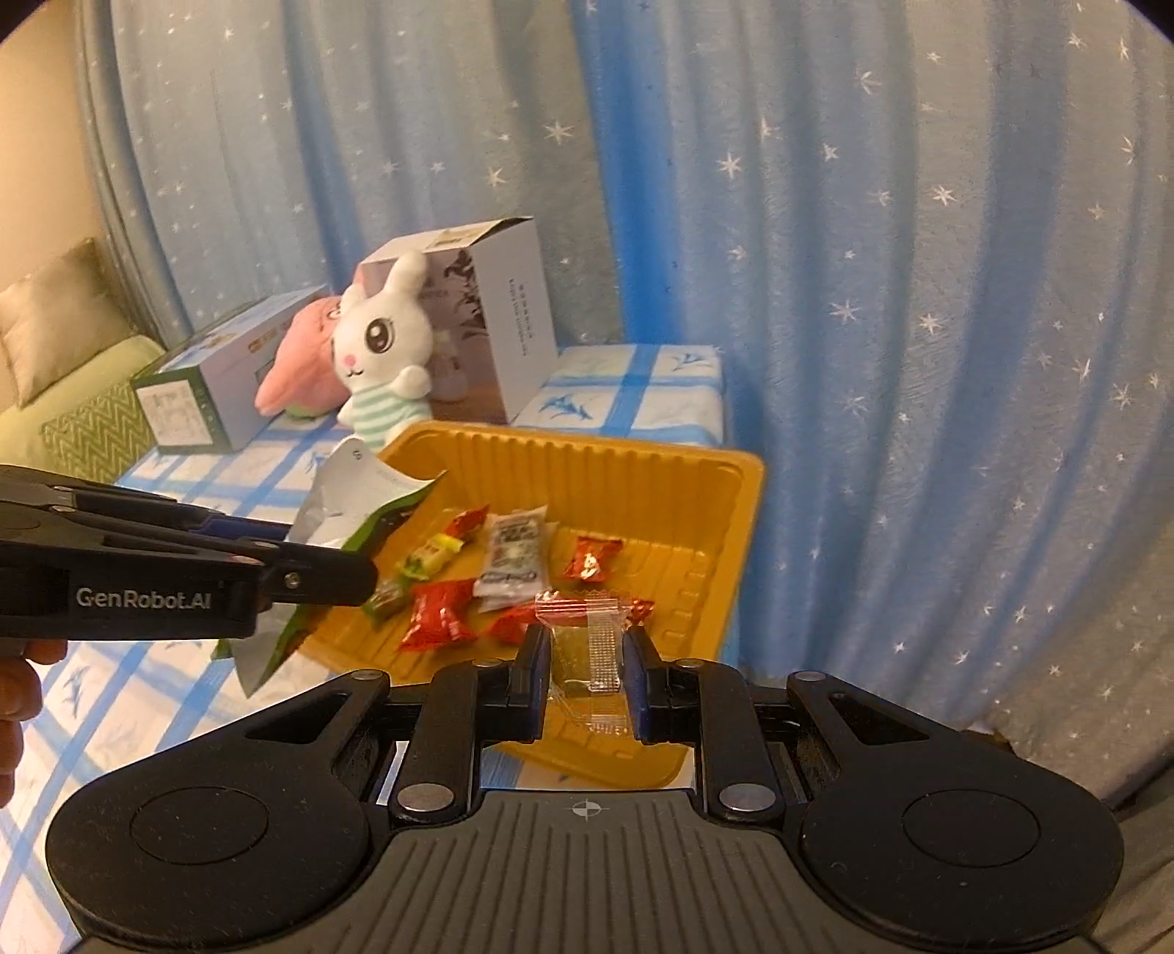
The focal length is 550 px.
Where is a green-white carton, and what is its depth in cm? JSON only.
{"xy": [198, 389], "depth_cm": 53.8}
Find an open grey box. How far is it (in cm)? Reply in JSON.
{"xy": [491, 323], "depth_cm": 48.3}
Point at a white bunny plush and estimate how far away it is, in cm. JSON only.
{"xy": [382, 359], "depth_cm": 43.8}
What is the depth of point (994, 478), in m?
0.541
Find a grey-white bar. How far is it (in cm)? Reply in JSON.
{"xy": [513, 558], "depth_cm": 34.6}
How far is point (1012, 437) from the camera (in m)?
0.501
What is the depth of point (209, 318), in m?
1.157
